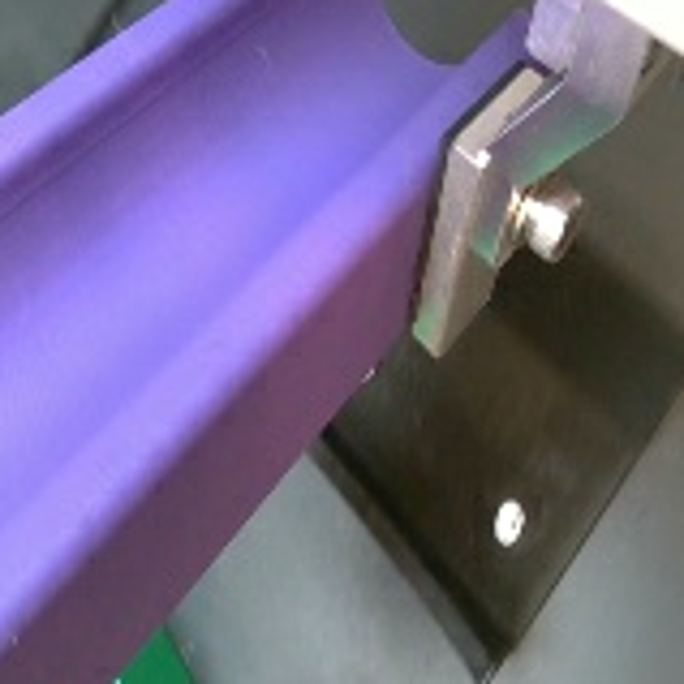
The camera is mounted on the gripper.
Operator: What depth does the camera see the point at x=311, y=109 at? Reply in plain English.
Robot: 14.8 cm.
Operator: I need to know: is the point at x=445, y=195 over 9 cm from the camera? Answer yes or no.
Robot: Yes
Operator: Less than 20 cm from the camera: is that where the point at x=70, y=114 is? Answer yes or no.
Robot: Yes
Operator: Which one is less deep in the scene, the point at x=363, y=557 or the point at x=161, y=221? Reply in plain English.
Robot: The point at x=161, y=221 is the nearer one.
Operator: What's the depth to the point at x=135, y=380? Reply in plain English.
Robot: Depth: 11.4 cm.
Operator: How far is the point at x=70, y=114 located from the point at x=311, y=109? Reply in plain English.
Robot: They're about 5.2 cm apart.
Operator: Depth to the point at x=561, y=587, please. Reply in plain English.
Robot: Somewhere near 26.1 cm.
